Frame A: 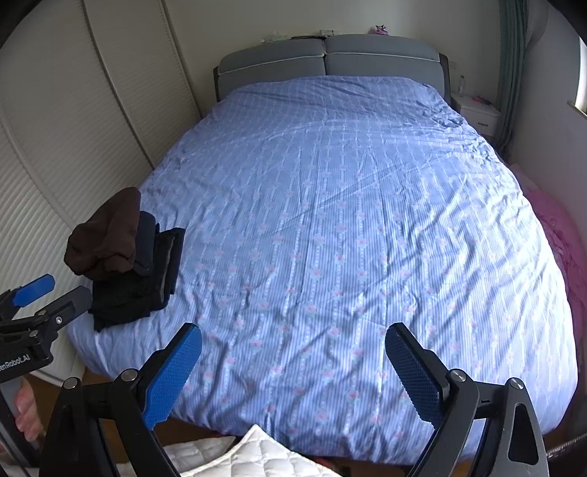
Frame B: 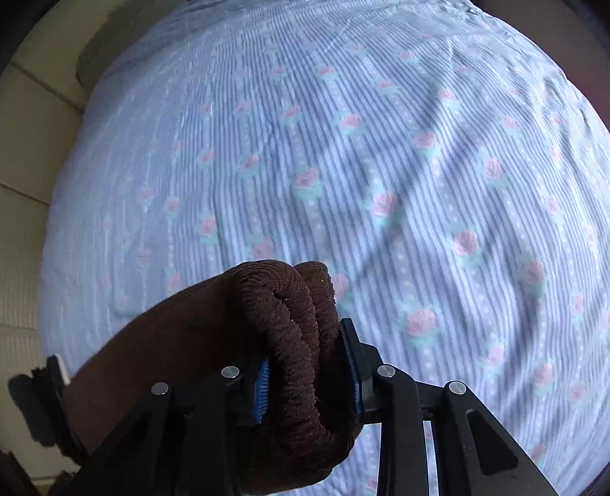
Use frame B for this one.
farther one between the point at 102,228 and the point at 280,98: The point at 102,228.
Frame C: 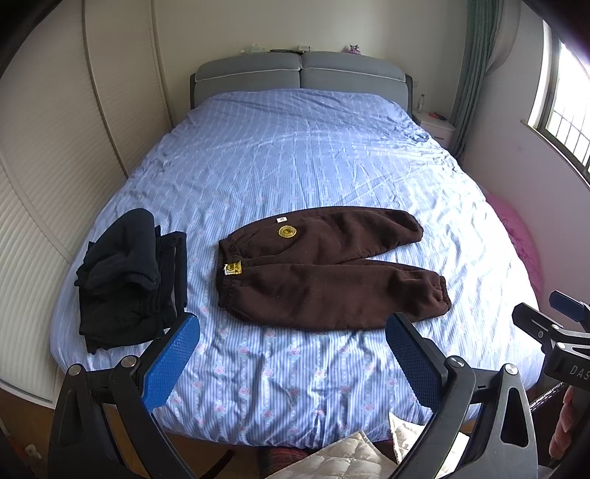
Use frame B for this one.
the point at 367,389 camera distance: 2.7 in.
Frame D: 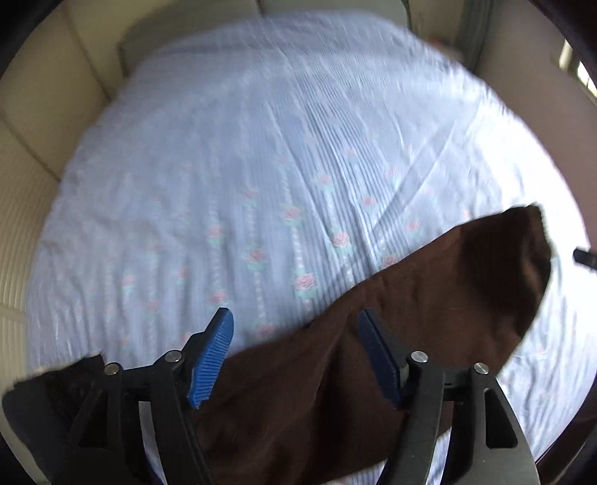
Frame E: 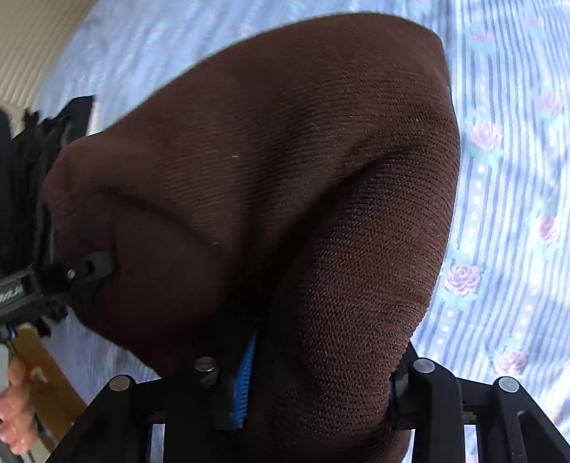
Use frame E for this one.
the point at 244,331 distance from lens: 3.6 in.
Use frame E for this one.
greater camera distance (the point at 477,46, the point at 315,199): The point at 477,46.
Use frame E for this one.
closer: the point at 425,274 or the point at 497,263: The point at 425,274.
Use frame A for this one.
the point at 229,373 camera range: 16.6 in.
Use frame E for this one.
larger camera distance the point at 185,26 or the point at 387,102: The point at 185,26.
